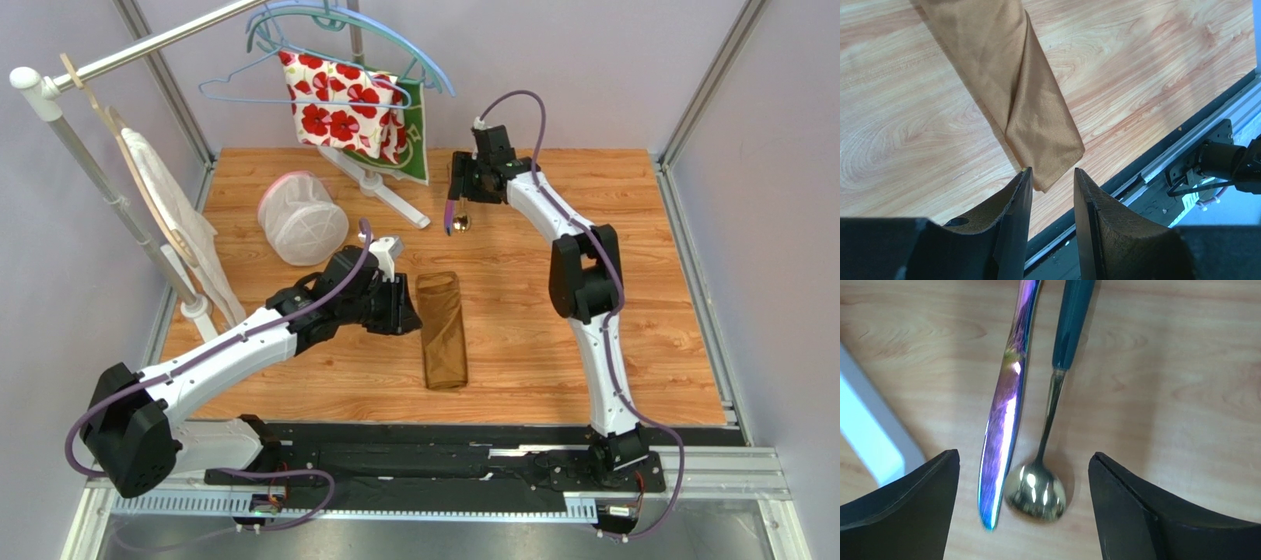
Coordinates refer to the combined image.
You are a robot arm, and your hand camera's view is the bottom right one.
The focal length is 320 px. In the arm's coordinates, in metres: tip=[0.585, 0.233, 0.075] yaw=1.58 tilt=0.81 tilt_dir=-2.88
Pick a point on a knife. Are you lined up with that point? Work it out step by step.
Knife: pixel (1009, 393)
Going straight down, the gripper lands at: (1041, 441)
Error right in the picture ≈ -0.020 m
Error up in the picture ≈ 0.029 m
Picture right, in the arm's axes = (cos(yaw), sin(yaw)) = (cos(1.58), sin(1.58)) = (-0.009, 1.000)
Picture up, in the arm's axes = (-sin(yaw), cos(yaw)) = (-1.000, -0.009)
Move = error right · picture right + error up · picture up = -0.020 · (-0.009, 1.000) + 0.029 · (-1.000, -0.009) = (-0.029, -0.020) m
Goal = tip + move = (0.585, 0.233) + (-0.029, -0.020) = (0.556, 0.213) m
Distance to move = √((-0.029)² + (-0.020)²) = 0.035 m
Lined up (within 0.02 m)? 0.035 ≥ 0.02, so no
